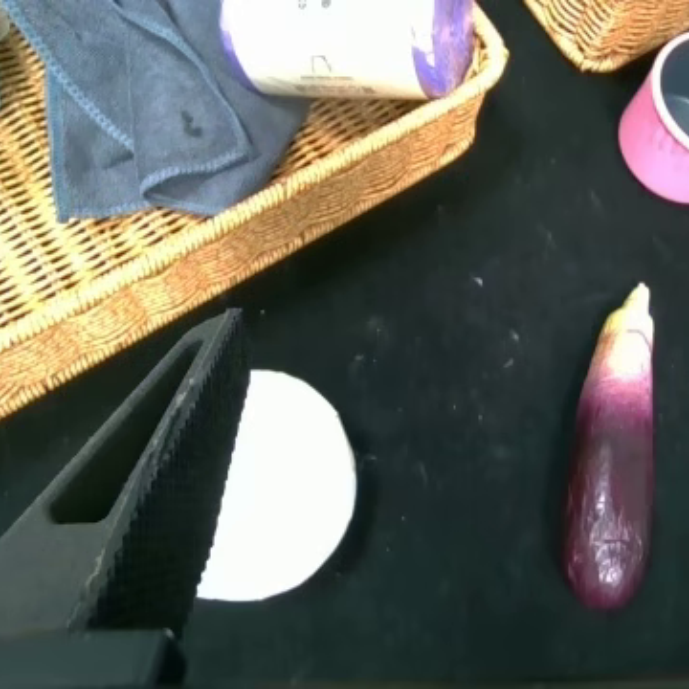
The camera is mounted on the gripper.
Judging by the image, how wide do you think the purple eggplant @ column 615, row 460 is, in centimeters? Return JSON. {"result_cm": 4}
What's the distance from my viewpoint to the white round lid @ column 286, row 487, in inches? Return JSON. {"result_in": 11}
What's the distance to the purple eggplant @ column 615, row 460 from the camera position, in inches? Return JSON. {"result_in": 11}
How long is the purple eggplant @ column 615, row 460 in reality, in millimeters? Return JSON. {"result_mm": 150}
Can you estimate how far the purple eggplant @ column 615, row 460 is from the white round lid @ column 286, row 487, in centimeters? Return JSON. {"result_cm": 15}
